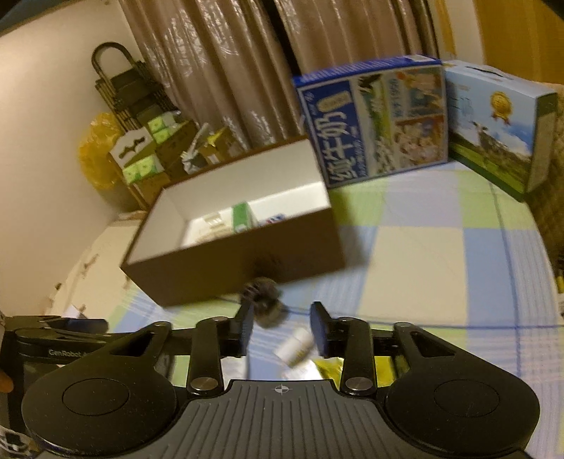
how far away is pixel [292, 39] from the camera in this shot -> approx. 1113mm
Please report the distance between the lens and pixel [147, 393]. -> approx. 49mm
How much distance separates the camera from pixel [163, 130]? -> approx. 1352mm
